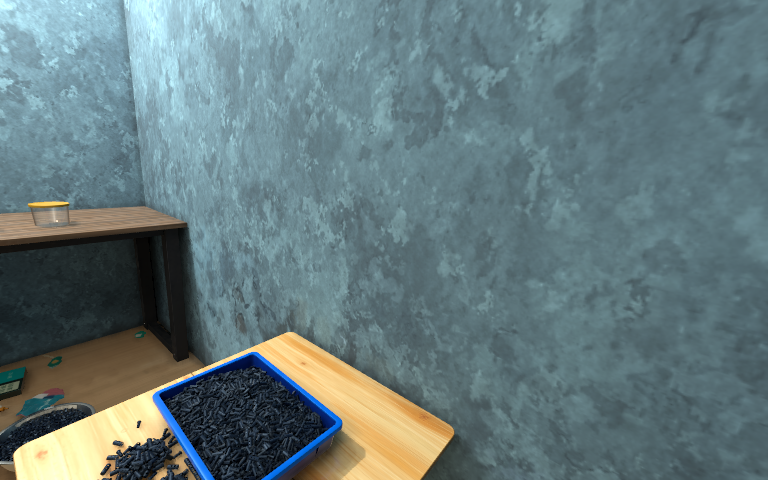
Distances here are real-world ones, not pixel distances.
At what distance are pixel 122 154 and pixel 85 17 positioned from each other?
2.043 feet

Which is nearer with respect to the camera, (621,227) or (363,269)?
(621,227)

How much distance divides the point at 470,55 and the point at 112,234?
57.21 inches

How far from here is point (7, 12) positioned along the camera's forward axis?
4.366 ft

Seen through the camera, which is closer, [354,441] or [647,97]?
[647,97]

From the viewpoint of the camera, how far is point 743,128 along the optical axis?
0.391 metres

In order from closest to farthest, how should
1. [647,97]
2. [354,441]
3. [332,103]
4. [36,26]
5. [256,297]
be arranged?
[647,97], [354,441], [332,103], [256,297], [36,26]

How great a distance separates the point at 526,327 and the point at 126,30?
2241 millimetres

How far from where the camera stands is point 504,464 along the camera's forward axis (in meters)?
0.656

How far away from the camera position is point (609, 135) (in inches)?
18.63

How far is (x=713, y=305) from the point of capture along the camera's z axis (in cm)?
43.0

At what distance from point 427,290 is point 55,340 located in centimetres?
204.7

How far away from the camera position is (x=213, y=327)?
1.479 metres

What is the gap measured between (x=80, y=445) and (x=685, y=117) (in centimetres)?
112.8

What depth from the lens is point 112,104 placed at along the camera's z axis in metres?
1.640

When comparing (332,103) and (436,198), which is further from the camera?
(332,103)

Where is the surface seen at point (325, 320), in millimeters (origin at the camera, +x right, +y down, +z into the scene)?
(-174, 239, 955)

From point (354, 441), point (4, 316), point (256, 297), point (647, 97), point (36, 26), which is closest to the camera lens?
point (647, 97)

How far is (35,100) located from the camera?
143.6 cm

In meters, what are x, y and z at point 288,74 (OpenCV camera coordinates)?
(-0.268, -0.464, 0.901)

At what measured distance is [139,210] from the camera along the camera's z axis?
1693mm

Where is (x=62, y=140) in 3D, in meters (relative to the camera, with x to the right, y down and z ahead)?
(-1.527, -0.473, 1.526)

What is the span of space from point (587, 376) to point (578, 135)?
39.4 cm
